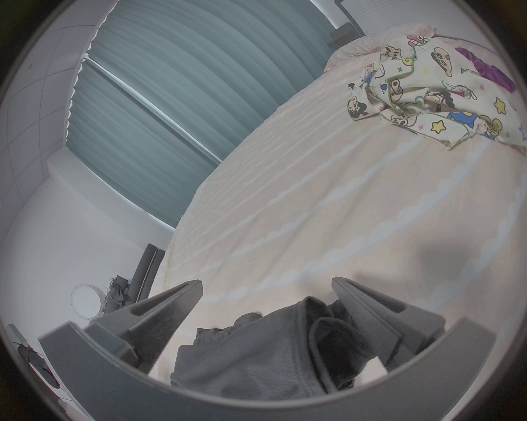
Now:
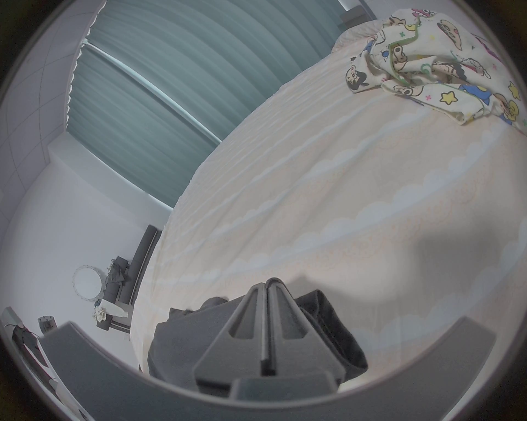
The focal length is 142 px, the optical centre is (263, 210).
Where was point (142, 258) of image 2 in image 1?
[141, 277]
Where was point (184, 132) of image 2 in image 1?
[184, 152]
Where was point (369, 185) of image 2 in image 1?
[377, 208]
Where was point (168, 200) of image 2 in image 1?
[168, 220]
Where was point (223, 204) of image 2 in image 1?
[240, 226]
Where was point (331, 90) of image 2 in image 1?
[332, 116]
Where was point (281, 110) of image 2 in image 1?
[284, 134]
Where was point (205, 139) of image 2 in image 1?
[206, 159]
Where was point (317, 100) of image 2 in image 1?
[320, 126]
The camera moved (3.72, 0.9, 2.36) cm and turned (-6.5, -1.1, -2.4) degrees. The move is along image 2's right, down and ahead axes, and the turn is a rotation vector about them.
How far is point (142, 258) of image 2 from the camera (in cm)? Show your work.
Match in image 1: (141, 277)
Lens distortion: too large to triangulate
Estimated depth ≈ 154.5 cm
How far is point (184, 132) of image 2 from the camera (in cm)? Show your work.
Match in image 1: (184, 152)
Lens distortion: too large to triangulate
Estimated depth ≈ 130.2 cm
